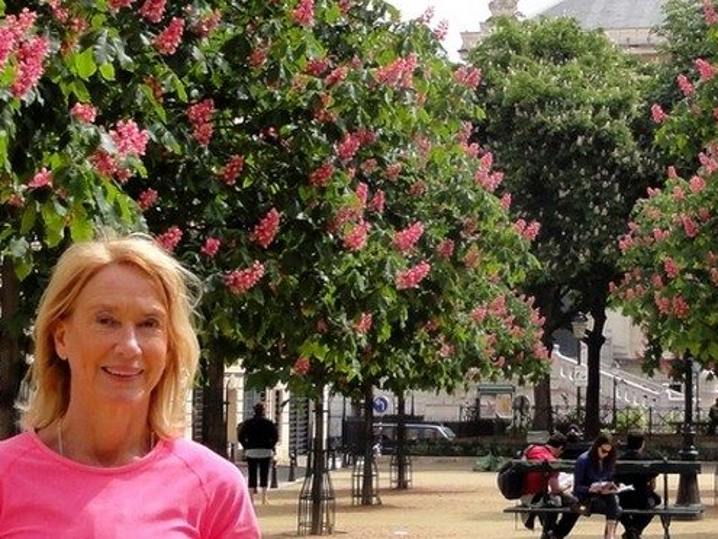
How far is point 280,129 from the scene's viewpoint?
15.1m

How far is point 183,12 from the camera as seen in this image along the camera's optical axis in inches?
549

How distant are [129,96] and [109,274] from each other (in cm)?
821

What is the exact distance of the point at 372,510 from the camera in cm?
3134

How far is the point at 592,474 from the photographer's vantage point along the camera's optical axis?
2244 centimetres

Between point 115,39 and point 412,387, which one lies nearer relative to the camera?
point 115,39

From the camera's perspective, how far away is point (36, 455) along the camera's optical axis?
11.3 ft

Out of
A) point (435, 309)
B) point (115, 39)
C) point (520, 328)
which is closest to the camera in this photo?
point (115, 39)

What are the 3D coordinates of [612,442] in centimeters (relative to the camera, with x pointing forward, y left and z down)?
(2263, -315, 215)

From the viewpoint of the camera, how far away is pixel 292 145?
1516cm

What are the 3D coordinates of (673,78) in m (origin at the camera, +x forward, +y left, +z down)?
(52.85, -9.11, -5.52)

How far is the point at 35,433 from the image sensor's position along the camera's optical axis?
139 inches

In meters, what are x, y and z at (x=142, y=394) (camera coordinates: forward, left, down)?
(3.54, 0.42, 0.24)

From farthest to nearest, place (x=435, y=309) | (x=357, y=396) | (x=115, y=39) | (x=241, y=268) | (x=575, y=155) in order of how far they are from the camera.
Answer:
(x=575, y=155) > (x=357, y=396) > (x=435, y=309) > (x=241, y=268) > (x=115, y=39)

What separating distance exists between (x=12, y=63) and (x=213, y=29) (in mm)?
7093

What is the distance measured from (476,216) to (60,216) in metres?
17.7

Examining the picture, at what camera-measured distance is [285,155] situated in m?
15.3

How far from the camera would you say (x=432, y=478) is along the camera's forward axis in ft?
146

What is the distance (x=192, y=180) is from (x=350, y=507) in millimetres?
18755

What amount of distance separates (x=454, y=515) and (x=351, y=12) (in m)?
14.6

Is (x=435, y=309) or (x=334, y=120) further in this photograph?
(x=435, y=309)

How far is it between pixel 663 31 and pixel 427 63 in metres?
42.0

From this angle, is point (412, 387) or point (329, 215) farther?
point (412, 387)
